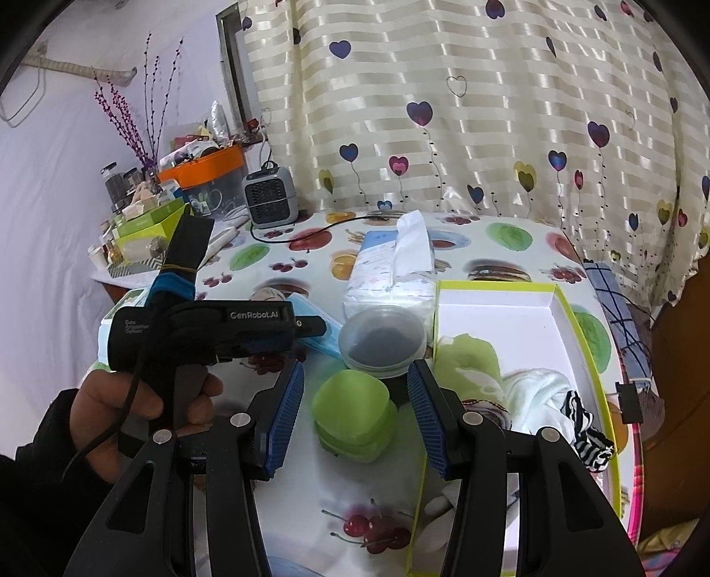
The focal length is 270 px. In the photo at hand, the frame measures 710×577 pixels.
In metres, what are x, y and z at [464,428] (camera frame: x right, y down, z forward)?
(0.034, 0.040, 0.072)

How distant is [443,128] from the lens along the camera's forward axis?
1.702ft

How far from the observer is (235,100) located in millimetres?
650

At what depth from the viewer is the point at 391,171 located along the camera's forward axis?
60.0cm

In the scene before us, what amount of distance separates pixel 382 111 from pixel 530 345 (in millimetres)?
576

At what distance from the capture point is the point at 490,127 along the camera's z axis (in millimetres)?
461

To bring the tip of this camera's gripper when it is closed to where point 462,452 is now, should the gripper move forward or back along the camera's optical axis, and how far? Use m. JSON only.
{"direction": "back", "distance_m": 0.064}

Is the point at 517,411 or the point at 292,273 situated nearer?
the point at 517,411

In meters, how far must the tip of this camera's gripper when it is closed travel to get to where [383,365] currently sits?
0.062

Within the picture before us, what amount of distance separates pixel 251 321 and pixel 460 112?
592 mm

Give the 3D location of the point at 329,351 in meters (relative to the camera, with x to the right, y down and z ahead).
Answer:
(-0.023, 0.052, 0.258)

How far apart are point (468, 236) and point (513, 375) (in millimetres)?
278

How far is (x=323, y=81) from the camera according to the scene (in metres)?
0.490

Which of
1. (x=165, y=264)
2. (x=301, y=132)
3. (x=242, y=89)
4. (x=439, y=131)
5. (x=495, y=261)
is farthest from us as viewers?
(x=242, y=89)

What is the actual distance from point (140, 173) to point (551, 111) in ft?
4.829

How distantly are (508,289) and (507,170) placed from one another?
423mm

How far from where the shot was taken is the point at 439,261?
38.4cm

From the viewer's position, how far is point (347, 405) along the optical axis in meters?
0.164

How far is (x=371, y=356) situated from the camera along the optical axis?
0.196 metres

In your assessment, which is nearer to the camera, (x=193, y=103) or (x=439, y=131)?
(x=439, y=131)

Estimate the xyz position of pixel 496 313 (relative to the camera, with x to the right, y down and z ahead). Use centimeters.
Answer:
(16.2, 1.7, 27.9)

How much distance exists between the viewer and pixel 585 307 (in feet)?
0.830

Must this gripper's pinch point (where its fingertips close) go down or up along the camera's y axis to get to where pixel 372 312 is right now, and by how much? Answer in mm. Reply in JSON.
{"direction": "up", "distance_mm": 24}

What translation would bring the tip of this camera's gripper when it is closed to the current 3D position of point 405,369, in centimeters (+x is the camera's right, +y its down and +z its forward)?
(3.6, 1.4, 5.7)

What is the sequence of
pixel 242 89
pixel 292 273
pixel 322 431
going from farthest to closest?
pixel 242 89 > pixel 292 273 > pixel 322 431

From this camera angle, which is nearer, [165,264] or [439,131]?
[165,264]

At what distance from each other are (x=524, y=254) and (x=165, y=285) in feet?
1.454
